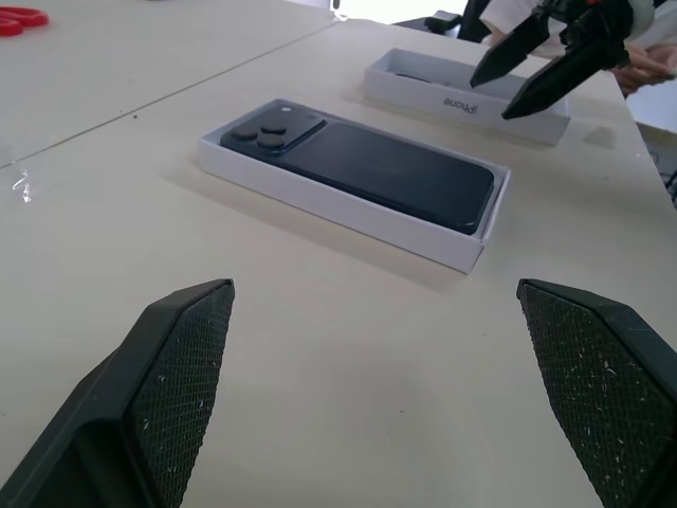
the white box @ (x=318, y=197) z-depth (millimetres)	217
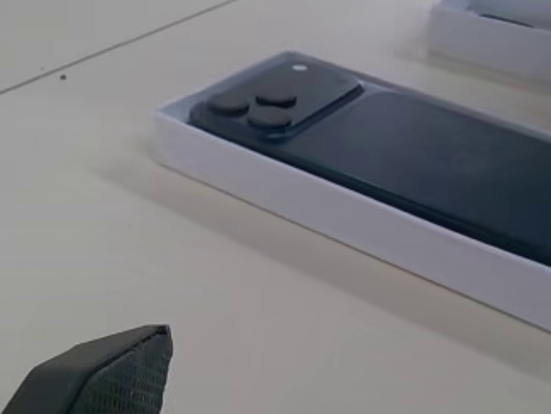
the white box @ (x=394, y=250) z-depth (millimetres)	206
